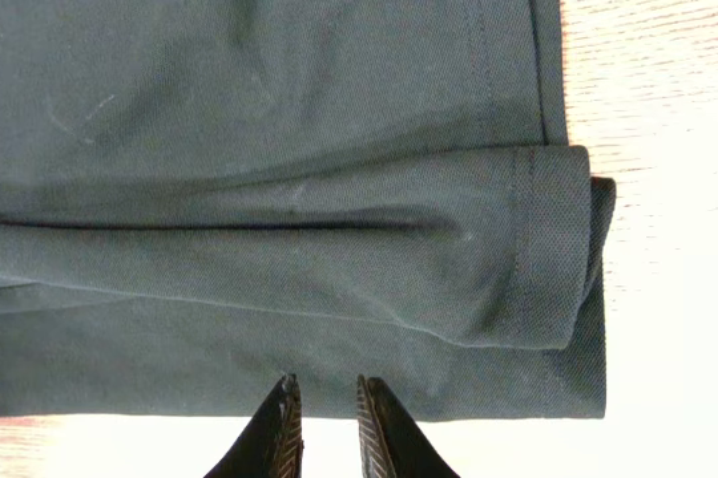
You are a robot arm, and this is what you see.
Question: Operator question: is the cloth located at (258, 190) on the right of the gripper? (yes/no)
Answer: no

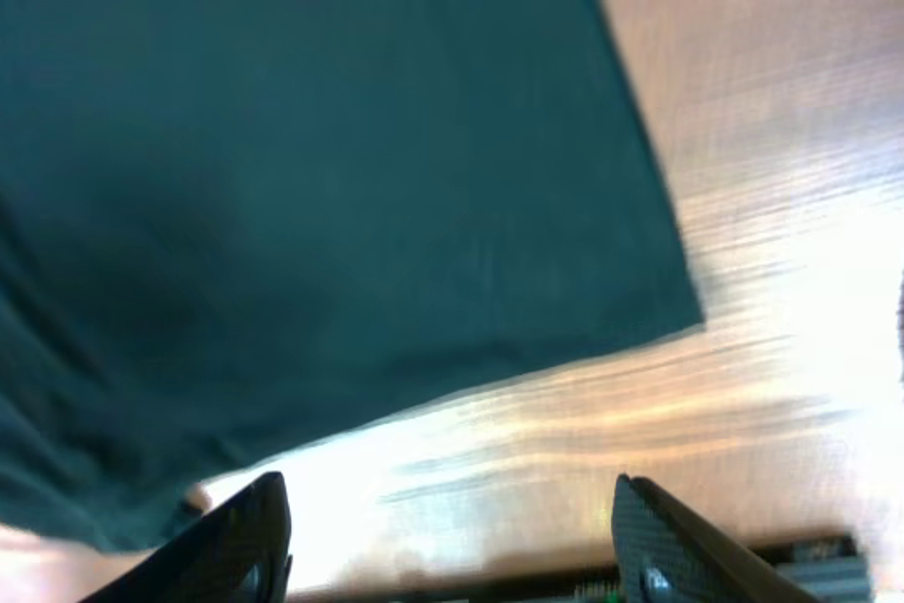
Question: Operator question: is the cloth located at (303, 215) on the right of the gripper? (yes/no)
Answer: no

